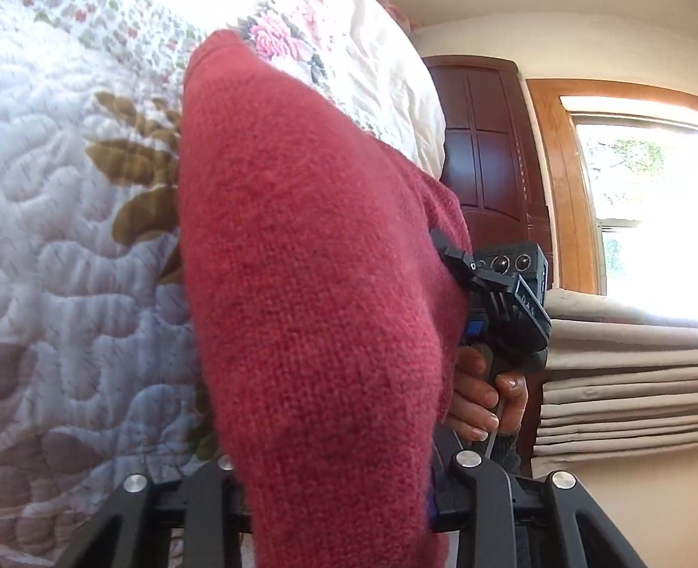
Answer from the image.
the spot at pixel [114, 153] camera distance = 10.2 centimeters.
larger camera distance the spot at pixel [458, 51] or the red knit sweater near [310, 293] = The spot at pixel [458, 51].
